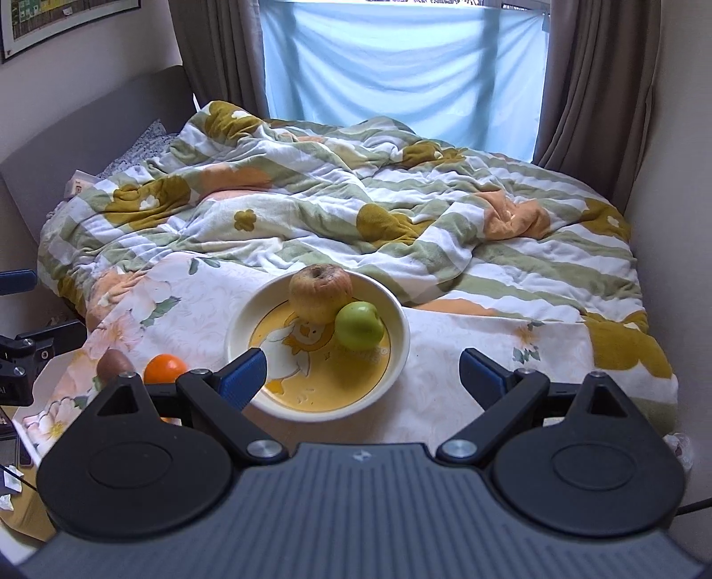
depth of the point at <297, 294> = 0.35 m.
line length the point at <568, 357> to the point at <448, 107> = 1.26 m.
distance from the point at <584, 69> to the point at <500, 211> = 0.69 m.
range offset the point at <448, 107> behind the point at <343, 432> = 0.98 m.
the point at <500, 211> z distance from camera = 0.80 m.
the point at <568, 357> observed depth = 0.32 m.
